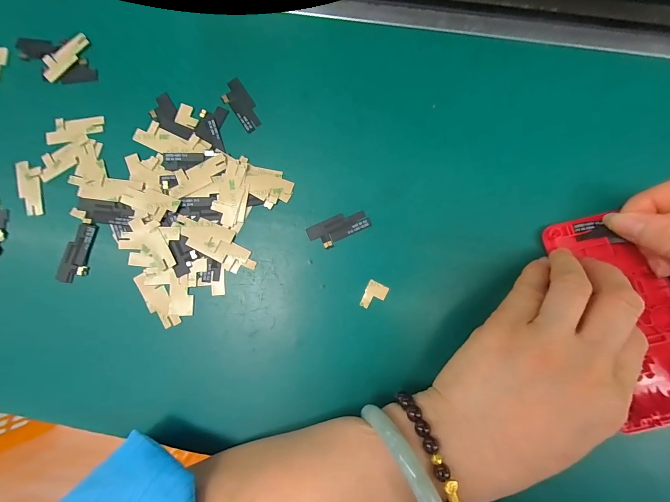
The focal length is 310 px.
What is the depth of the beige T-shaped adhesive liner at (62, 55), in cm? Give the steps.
Edges: (42, 75), (86, 37)
Physical size ≈ 4.2 cm
Size in pixels = √((86 − 42)² + (75 − 37)²) = 58 px
Distance from the camera = focal length × physical size ÷ size in pixels = 310 × 4.2 ÷ 58 = 22.4 cm
